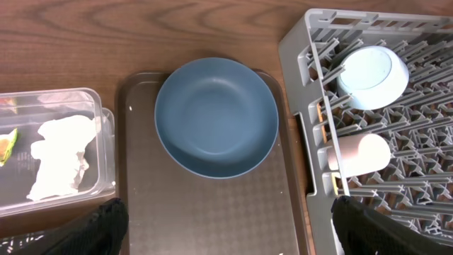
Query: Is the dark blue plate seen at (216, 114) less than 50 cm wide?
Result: yep
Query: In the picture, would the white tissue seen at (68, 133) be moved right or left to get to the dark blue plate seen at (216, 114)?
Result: right
